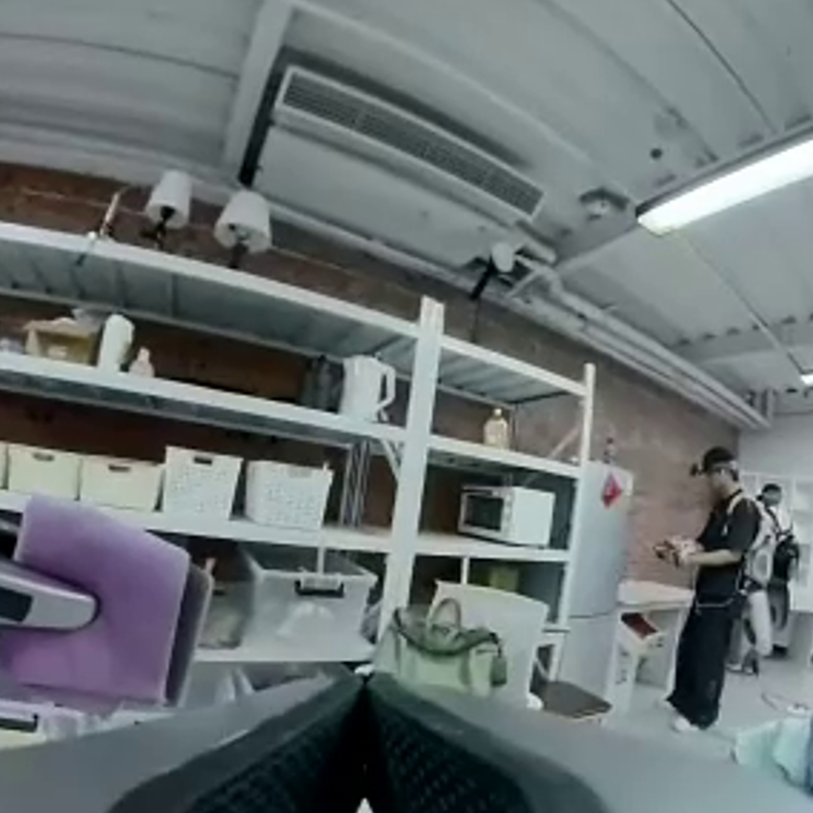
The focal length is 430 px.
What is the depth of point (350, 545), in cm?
154.6
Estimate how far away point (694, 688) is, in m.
2.05
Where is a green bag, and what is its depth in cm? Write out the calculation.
Pixel: (427, 651)
Opposite edges: (385, 637), (501, 653)
Apparent size = √((501 - 385)² + (653 - 637)²) = 117 px
Physical size ≈ 42.7 cm
Distance from the camera = focal length · physical size / apparent size = 430 · 42.7 / 117 = 156.9 cm
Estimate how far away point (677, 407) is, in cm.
360.2
